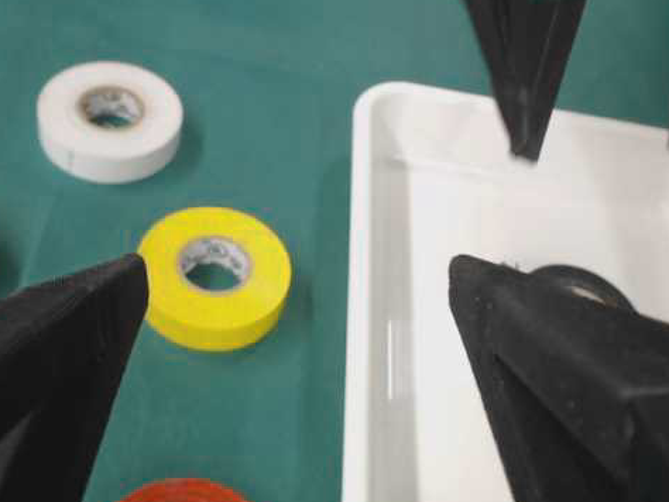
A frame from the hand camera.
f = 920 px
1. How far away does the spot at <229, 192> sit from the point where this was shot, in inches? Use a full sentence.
Along the camera's viewing axis, the spot at <229, 192> is 19.3 inches out.
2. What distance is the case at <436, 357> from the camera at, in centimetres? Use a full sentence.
In camera coordinates, the case at <436, 357> has a depth of 45.3 centimetres.
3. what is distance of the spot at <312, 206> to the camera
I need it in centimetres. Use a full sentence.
The depth of the spot at <312, 206> is 49.8 centimetres.
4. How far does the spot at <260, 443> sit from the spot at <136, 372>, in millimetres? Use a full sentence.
Between the spot at <136, 372> and the spot at <260, 443>, the distance is 65 millimetres.
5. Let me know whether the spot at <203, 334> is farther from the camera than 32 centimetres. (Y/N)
Y
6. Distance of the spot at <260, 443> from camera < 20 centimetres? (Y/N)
N
